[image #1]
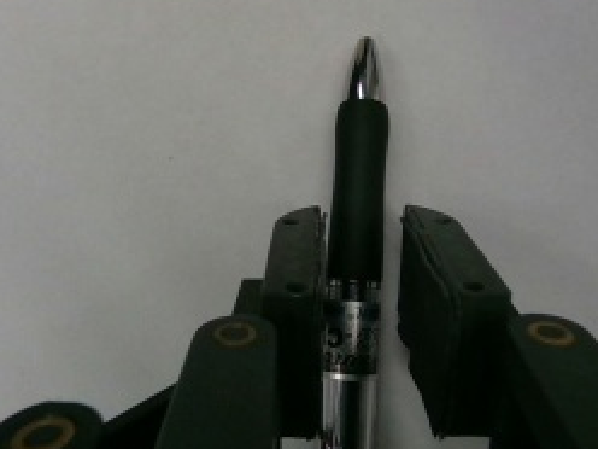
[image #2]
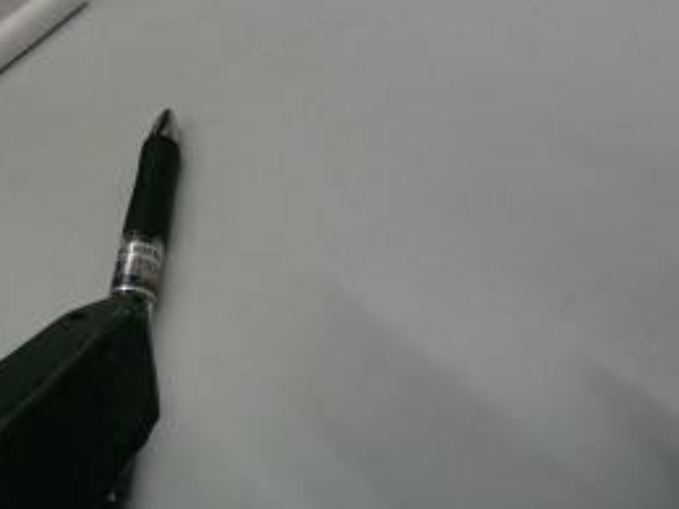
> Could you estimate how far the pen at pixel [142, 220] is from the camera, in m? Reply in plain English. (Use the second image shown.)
0.162 meters from the camera.
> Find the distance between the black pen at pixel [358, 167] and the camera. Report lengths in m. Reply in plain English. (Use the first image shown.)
The black pen at pixel [358, 167] sits about 0.108 meters away.
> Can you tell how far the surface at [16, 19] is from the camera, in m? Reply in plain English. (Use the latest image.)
Its depth is about 0.244 meters.
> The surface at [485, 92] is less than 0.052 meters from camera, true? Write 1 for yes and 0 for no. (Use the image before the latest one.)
0
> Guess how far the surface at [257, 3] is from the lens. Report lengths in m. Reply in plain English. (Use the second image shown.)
Its depth is about 0.229 meters.
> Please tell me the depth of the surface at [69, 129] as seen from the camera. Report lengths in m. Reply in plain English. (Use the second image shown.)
The depth is 0.211 meters.
